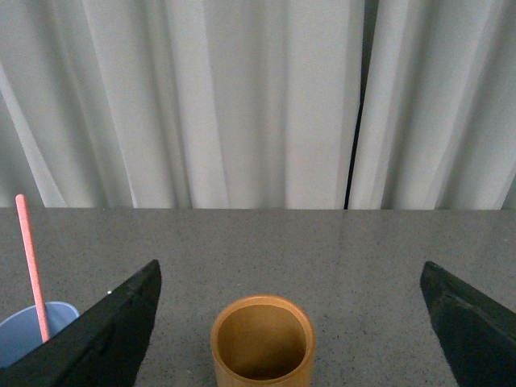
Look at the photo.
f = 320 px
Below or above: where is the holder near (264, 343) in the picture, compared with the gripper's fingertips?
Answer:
below
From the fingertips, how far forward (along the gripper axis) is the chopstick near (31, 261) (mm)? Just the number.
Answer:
151
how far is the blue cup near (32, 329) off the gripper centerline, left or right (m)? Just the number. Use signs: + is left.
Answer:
+0.23
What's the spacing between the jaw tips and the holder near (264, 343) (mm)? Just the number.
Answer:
238
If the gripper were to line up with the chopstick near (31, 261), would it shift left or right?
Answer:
left
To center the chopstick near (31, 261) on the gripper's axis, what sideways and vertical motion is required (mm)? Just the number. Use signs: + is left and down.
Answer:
+220, +131
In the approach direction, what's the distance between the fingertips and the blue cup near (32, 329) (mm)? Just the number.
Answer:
126
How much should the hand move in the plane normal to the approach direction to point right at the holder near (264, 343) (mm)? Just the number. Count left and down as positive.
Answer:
+3, +206
